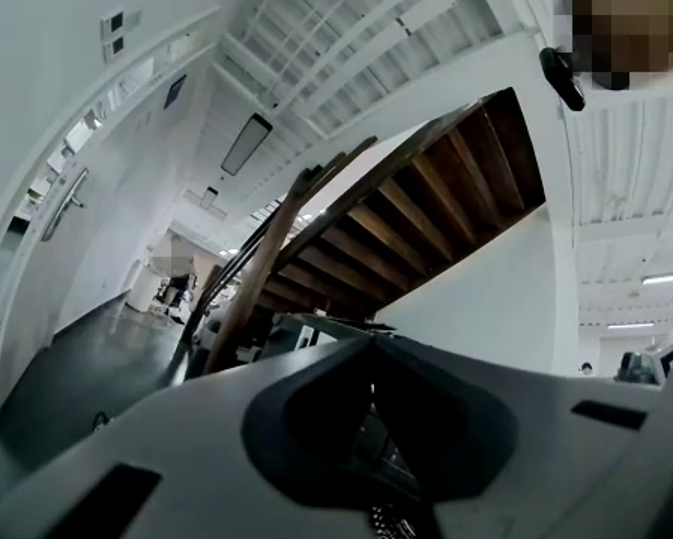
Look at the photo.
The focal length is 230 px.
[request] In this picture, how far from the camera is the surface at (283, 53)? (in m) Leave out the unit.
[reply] 1.17
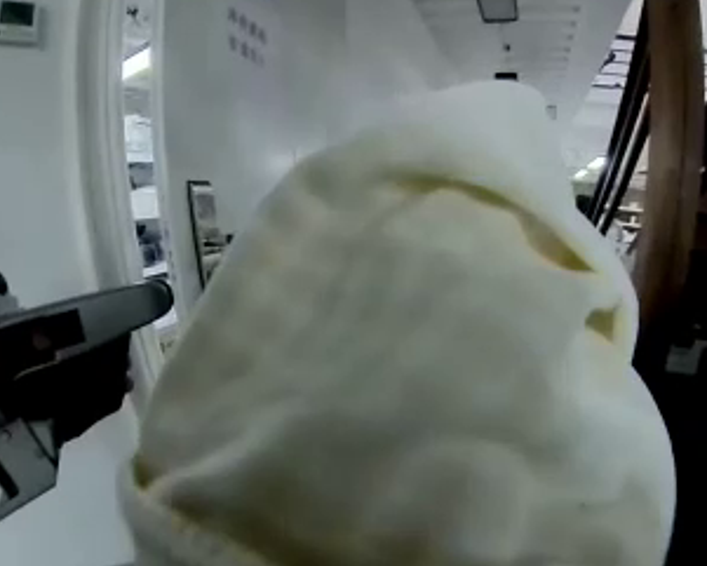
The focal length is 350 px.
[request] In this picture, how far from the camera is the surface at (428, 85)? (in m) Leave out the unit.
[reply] 2.64
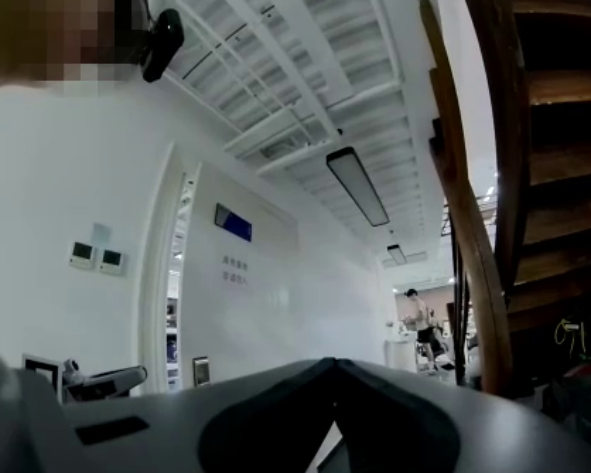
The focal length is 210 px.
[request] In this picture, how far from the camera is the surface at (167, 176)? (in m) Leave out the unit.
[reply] 0.94
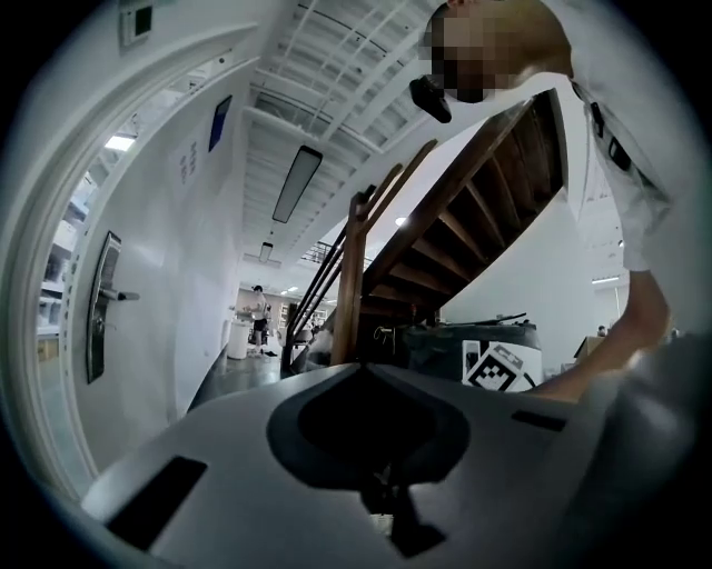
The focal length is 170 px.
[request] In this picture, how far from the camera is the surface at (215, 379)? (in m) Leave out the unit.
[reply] 1.66
